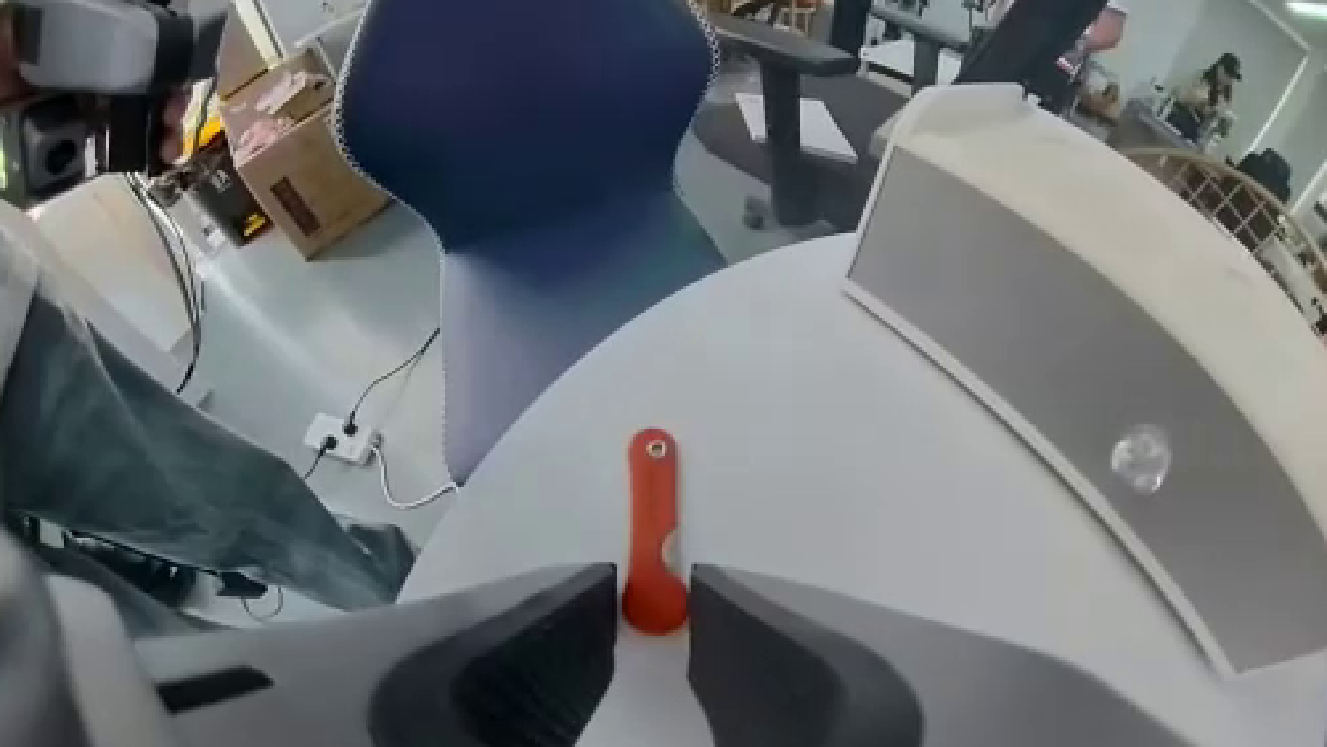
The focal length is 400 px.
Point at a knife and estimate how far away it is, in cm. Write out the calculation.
Position in the image: (652, 509)
Endpoints: (655, 430), (655, 634)
Apparent size = 634 − 430 = 204 px
Real size ≈ 6.5 cm
Depth = focal length × real size ÷ apparent size = 400 × 6.5 ÷ 204 = 12.7 cm
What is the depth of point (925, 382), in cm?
13.7
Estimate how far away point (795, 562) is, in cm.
10.9
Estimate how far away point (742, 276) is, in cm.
17.3
